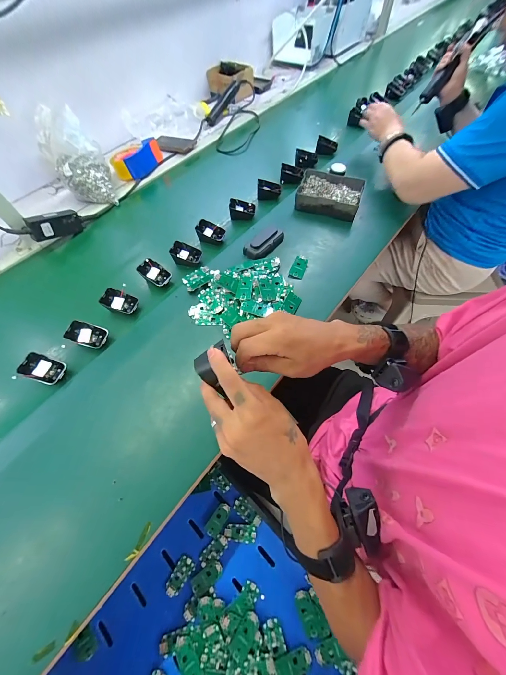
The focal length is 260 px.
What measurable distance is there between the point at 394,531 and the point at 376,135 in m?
0.960

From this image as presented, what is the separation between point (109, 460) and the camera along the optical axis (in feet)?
1.396

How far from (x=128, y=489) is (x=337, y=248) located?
65.2 centimetres

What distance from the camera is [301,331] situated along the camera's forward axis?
0.272 meters

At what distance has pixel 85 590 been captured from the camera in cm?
33.9

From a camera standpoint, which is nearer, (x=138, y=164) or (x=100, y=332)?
(x=100, y=332)

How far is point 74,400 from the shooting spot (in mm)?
461

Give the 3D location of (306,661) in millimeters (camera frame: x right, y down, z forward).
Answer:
(91, 554, 437)

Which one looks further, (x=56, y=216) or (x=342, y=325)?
(x=56, y=216)

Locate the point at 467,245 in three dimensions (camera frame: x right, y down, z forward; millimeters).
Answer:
(576, -247, 684)

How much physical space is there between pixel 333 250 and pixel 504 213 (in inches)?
15.77

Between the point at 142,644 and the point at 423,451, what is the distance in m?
0.615

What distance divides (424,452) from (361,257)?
1.556ft

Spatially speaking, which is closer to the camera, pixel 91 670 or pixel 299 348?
pixel 299 348

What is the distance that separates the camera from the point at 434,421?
0.275 m

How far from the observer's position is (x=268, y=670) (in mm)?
431

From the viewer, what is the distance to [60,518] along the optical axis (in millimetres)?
384

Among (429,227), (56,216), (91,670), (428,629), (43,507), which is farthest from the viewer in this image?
(429,227)

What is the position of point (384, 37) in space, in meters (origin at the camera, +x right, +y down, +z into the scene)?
(0.736, -1.680, 1.432)

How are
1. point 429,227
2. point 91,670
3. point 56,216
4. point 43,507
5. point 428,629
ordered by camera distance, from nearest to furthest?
point 428,629 → point 43,507 → point 91,670 → point 56,216 → point 429,227

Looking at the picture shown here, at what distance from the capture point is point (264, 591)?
1.606 ft

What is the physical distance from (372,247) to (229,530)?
2.375 ft

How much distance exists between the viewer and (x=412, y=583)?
242mm
